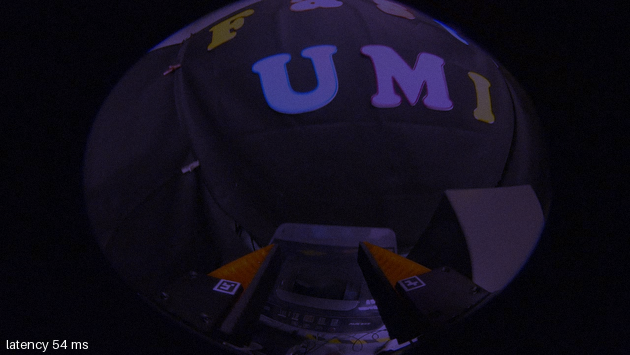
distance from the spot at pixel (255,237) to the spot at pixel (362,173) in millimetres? 903
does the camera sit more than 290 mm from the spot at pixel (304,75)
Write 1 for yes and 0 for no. 1
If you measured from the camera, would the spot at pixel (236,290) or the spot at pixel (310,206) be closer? spot at pixel (236,290)
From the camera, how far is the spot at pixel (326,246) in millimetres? 413
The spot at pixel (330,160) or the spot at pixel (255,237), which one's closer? spot at pixel (330,160)
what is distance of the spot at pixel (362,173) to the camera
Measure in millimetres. 645
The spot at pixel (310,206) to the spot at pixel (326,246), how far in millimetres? 392
